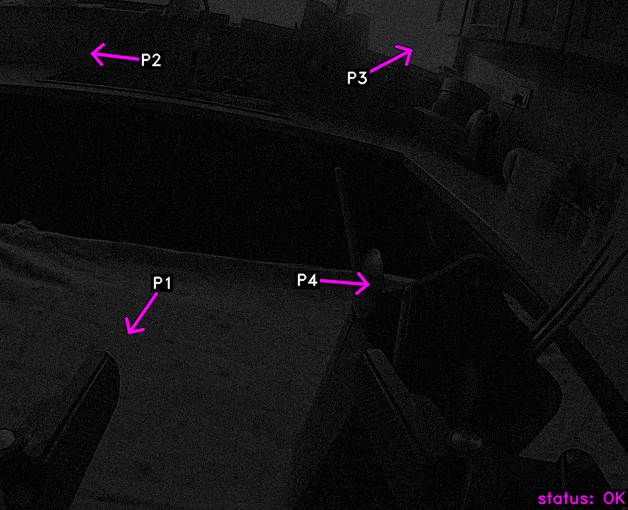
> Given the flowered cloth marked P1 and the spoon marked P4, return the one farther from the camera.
the flowered cloth
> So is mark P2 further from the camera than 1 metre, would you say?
yep
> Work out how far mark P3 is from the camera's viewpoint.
1.841 metres
